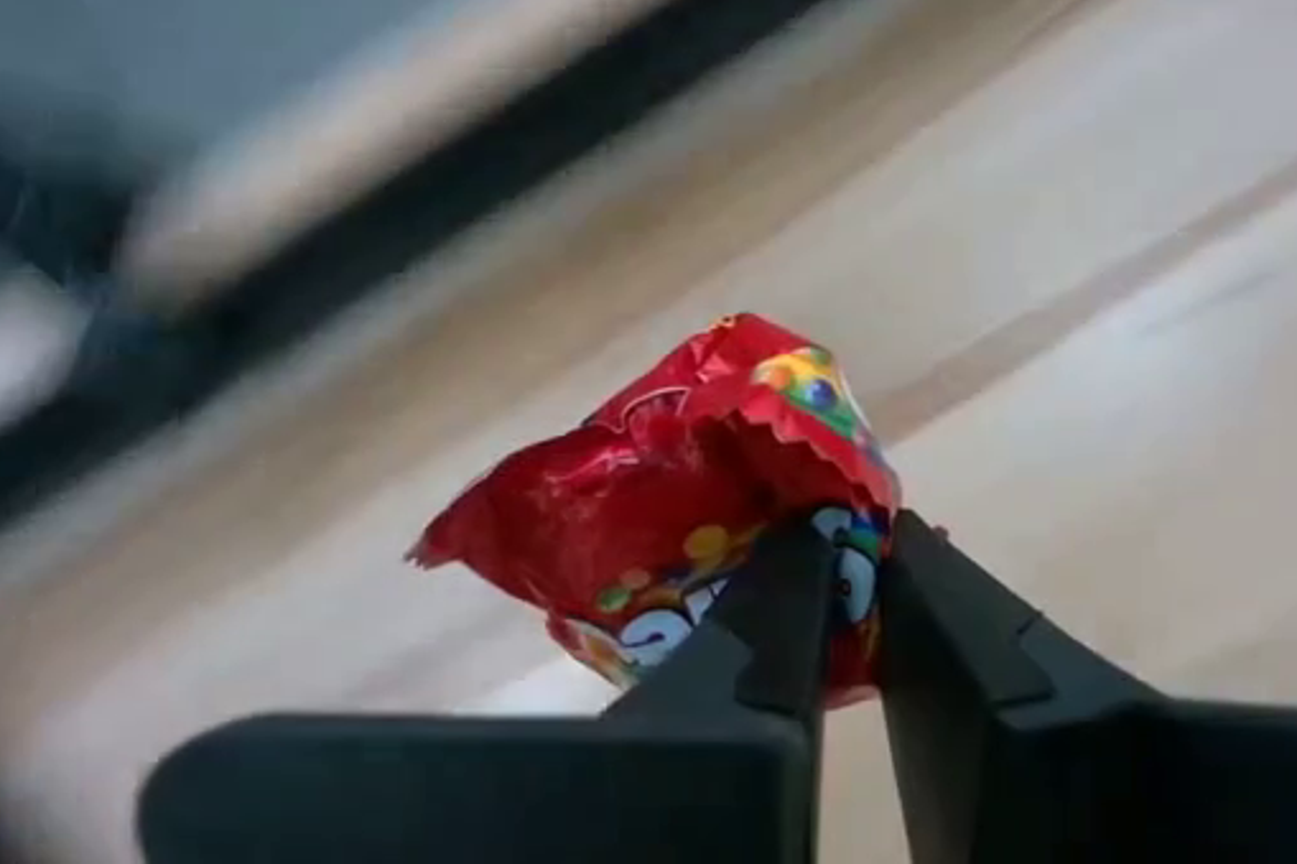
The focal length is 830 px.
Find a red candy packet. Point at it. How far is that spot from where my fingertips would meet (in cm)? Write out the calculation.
Where the fingertips would meet: at (851, 557), depth ≈ 11.0 cm
Red candy packet: at (607, 523), depth ≈ 10.4 cm
Forward = object depth - fingertip depth = 10.4 - 11.0 = -0.6 cm
Right of the fingertips ≈ -3.1 cm
Down from the fingertips ≈ -0.5 cm
Straight-line distance = √(forward² + right² + down²) = √((-0.6)² + (-3.1)² + (-0.5)²) = 3.2 cm
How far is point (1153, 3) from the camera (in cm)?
17.9
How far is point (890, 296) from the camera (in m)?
0.185
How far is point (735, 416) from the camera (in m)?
0.098
